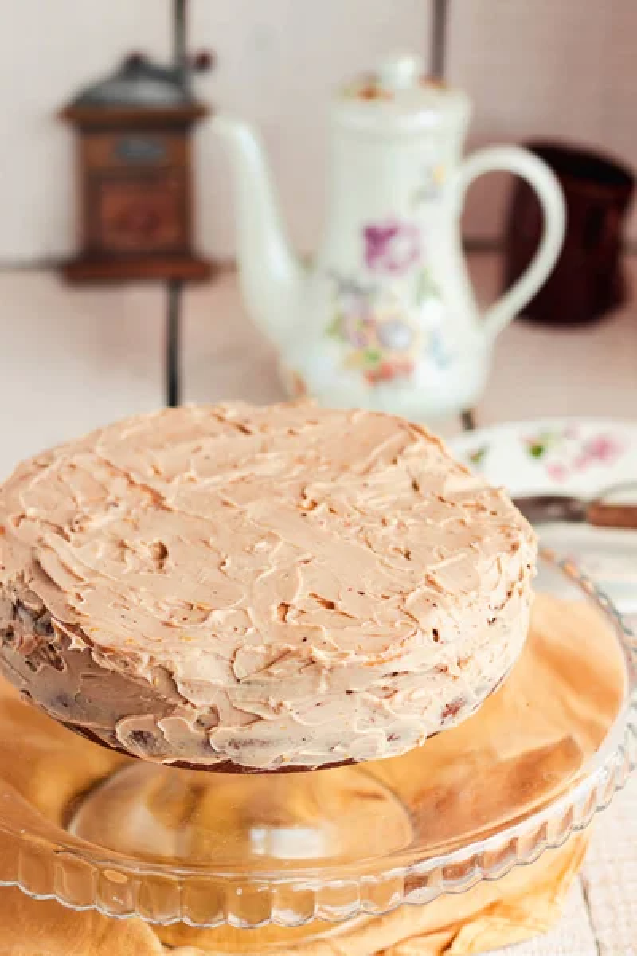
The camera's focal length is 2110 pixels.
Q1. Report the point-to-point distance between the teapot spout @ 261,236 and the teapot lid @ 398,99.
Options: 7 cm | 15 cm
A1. 15 cm

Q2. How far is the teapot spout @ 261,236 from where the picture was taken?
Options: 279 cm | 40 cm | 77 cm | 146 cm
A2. 146 cm

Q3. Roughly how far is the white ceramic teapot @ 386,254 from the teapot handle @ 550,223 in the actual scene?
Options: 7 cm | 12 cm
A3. 12 cm

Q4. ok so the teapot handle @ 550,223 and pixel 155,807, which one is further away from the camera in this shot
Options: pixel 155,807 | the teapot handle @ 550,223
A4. the teapot handle @ 550,223

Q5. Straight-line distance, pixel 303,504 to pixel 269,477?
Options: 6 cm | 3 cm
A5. 3 cm

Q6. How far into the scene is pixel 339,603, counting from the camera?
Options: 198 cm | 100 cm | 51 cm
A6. 100 cm

